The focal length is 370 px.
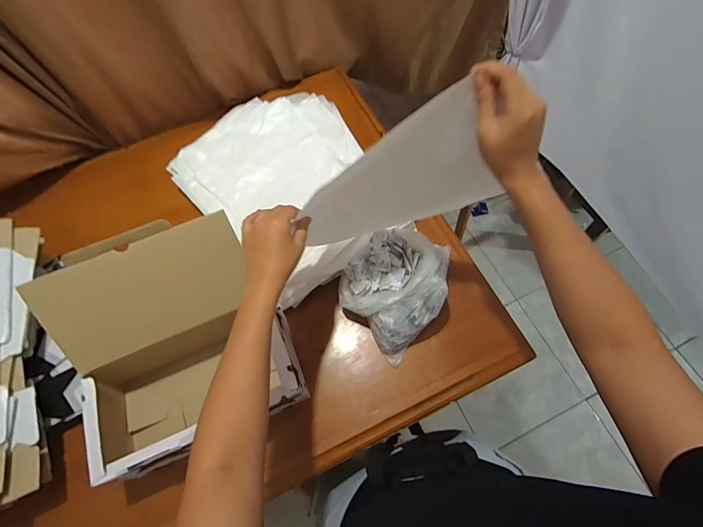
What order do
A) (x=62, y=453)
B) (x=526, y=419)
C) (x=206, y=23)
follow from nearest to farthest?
1. (x=62, y=453)
2. (x=206, y=23)
3. (x=526, y=419)

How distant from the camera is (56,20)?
0.590m

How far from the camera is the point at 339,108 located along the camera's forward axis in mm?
847

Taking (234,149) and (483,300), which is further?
(234,149)

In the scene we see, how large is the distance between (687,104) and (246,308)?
0.711 metres

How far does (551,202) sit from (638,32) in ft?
1.432

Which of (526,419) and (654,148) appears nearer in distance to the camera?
(654,148)

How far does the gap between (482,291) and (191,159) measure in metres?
0.617

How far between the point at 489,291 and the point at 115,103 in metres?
0.816

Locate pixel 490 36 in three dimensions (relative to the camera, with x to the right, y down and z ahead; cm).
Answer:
(31.3, -50.8, 81.6)

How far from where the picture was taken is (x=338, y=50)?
0.881m

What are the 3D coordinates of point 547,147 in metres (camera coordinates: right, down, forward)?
(0.435, -0.257, 0.804)

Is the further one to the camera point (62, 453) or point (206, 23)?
point (206, 23)

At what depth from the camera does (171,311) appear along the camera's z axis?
583 mm

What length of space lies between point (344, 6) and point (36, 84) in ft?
1.972

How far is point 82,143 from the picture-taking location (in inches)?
31.58

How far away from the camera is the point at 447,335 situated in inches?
24.21

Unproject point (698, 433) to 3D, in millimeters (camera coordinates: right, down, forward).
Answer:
(242, 119, 250)

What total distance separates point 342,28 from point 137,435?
90.5 centimetres

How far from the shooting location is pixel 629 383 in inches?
12.08

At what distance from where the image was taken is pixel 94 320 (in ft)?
1.700

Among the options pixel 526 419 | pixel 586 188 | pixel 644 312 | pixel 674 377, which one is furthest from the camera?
pixel 526 419

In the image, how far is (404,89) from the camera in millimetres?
947
